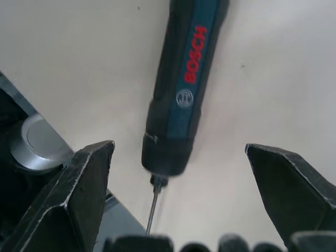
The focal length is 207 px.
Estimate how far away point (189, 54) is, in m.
0.127
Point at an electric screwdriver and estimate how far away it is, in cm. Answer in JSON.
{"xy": [184, 100], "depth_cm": 13.4}
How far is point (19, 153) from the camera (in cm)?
32.0
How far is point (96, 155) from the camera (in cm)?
8.0
